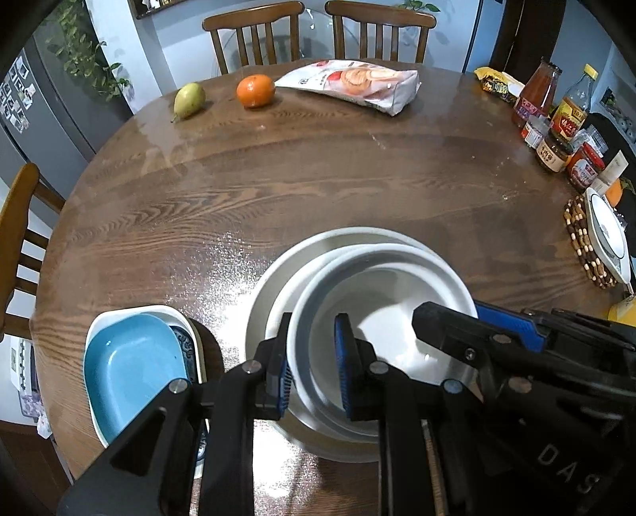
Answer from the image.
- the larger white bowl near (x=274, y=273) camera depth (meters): 0.143
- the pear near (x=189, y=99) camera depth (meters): 0.300
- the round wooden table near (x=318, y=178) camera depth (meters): 0.251
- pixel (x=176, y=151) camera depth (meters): 0.292
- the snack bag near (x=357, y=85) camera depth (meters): 0.277
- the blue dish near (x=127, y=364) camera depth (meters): 0.156
